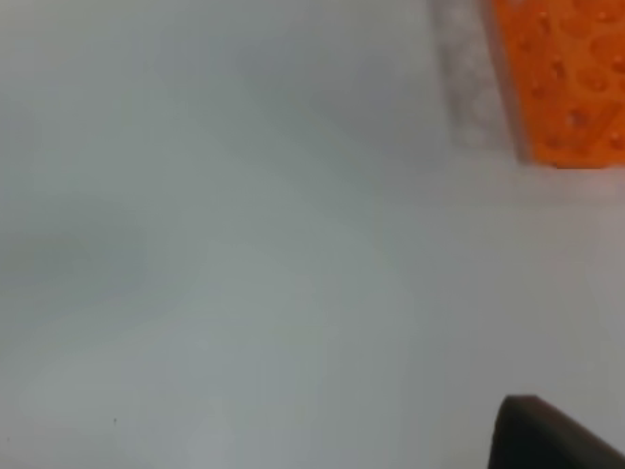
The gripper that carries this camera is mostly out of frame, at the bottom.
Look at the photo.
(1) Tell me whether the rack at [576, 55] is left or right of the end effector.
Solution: Right.
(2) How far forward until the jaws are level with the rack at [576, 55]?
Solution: 326 millimetres.
